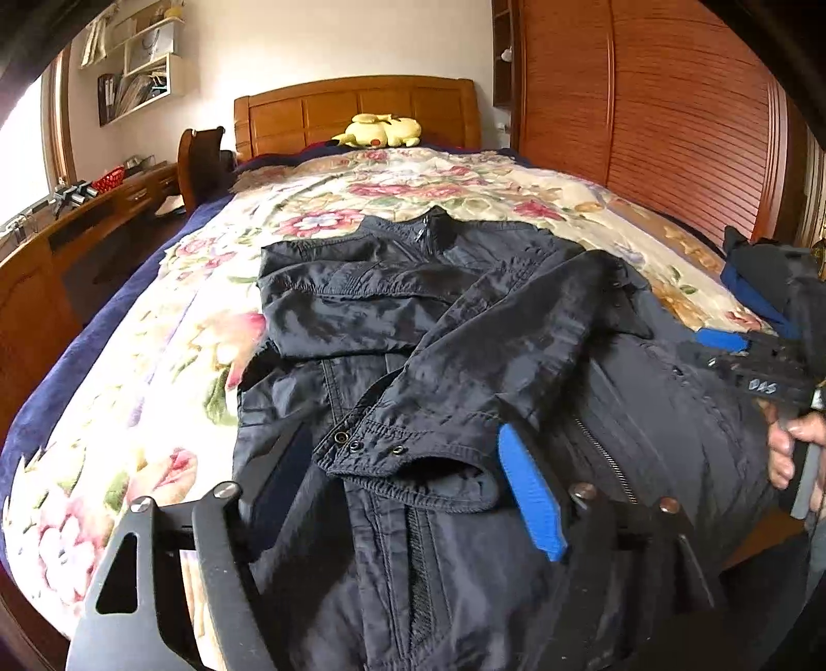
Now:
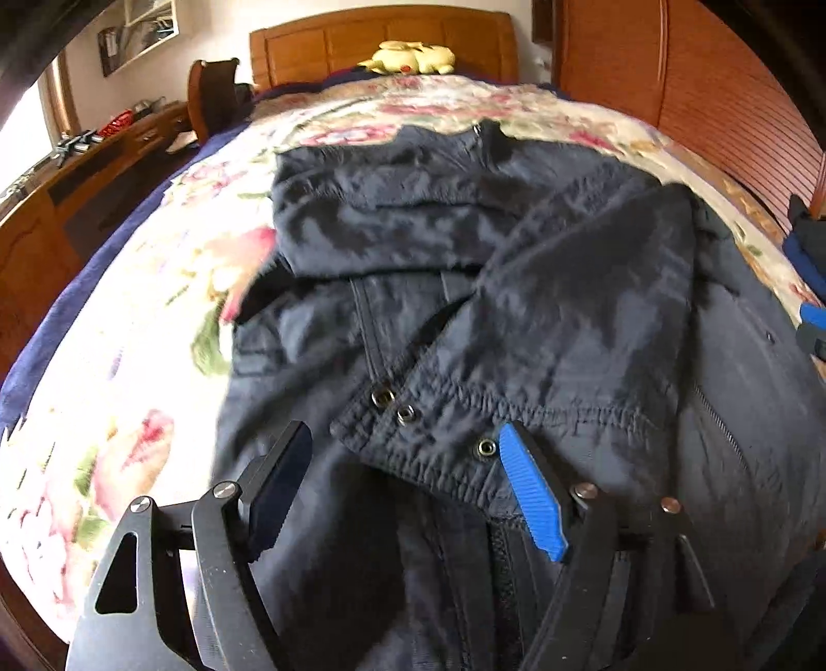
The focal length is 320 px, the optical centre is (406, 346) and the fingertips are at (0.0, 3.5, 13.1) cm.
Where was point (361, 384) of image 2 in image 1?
[328, 430]
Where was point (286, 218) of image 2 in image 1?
[272, 309]
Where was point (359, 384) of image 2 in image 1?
[327, 430]
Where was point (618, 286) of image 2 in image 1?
[513, 354]
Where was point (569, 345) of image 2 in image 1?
[465, 399]
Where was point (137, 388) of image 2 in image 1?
[160, 432]
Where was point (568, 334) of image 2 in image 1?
[465, 392]
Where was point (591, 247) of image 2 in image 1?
[493, 326]
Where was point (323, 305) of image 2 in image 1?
[302, 378]
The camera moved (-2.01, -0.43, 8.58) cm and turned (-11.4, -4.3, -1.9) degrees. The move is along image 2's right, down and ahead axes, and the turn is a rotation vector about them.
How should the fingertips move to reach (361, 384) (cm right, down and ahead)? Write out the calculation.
In image 1: (328, 430)
Lens distortion: too large to triangulate
Estimated depth ≈ 15.6 cm
Right of the camera = (x - centre x) × depth / focal length = (361 - 406) × 15.6 / 320 = -2.2 cm
Down from the camera = (y - centre y) × depth / focal length = (384 - 346) × 15.6 / 320 = 1.9 cm
From the fingertips = (right, down, depth) - fingertips = (-2.2, 1.9, 15.6) - (0.0, 3.5, 13.1) = (-2.2, -1.6, 2.5) cm
Between the fingers? no
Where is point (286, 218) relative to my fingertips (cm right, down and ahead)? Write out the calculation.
In image 1: (272, 309)
Lens distortion: too large to triangulate
Estimated depth ≈ 22.7 cm
Right of the camera ≈ -9.6 cm
Down from the camera ≈ -10.3 cm
From the fingertips = (right, down, depth) - fingertips = (-9.6, -10.3, 22.7) - (0.0, 3.5, 13.1) = (-9.6, -13.8, 9.6) cm
Between the fingers? no
